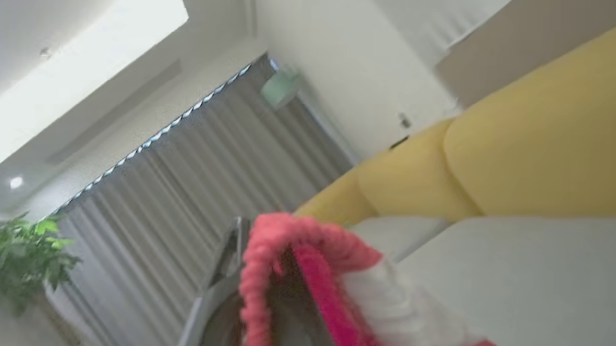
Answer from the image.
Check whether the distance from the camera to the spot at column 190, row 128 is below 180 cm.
No

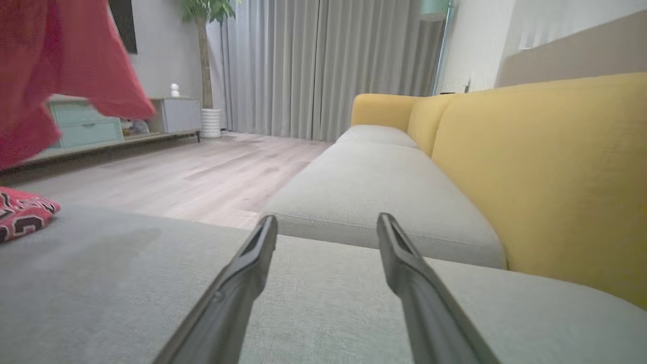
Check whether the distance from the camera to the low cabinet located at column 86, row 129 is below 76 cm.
No

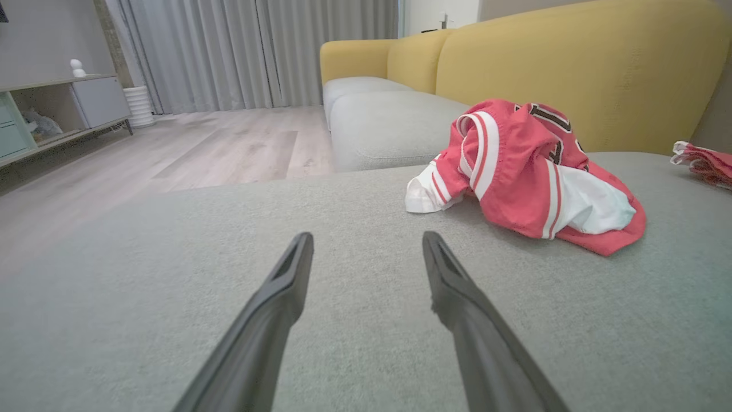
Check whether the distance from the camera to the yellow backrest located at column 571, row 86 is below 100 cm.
Yes

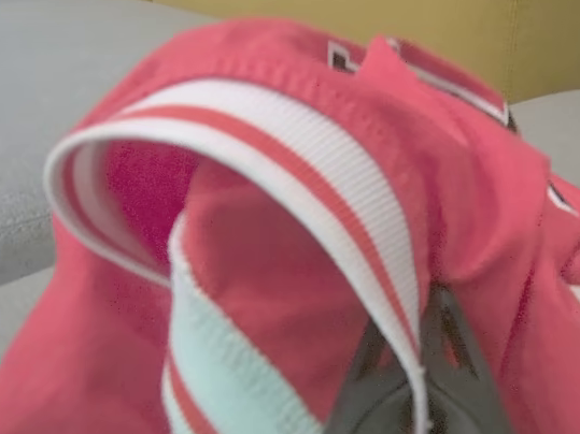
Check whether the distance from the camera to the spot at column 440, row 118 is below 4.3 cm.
No

